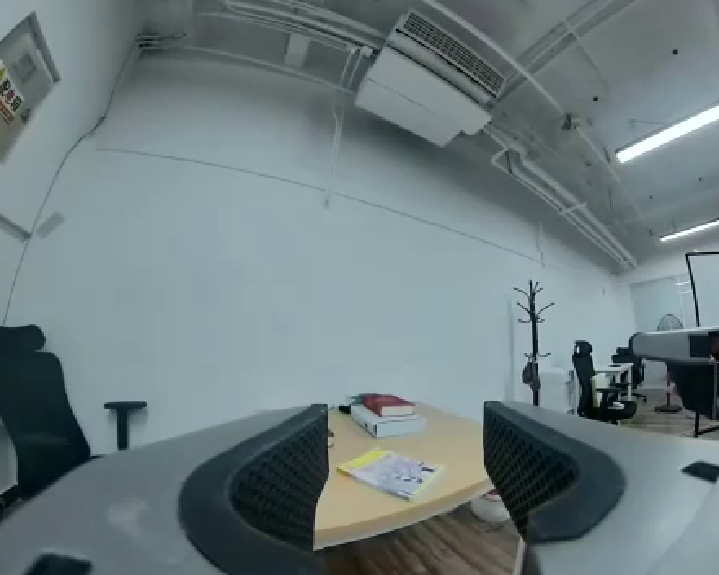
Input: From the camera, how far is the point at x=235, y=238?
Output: 1.34 m.
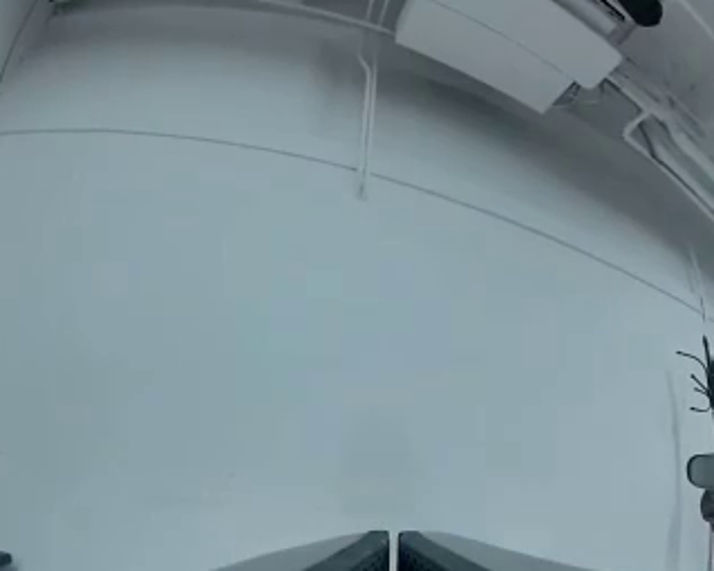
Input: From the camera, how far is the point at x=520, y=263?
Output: 1.32 m.
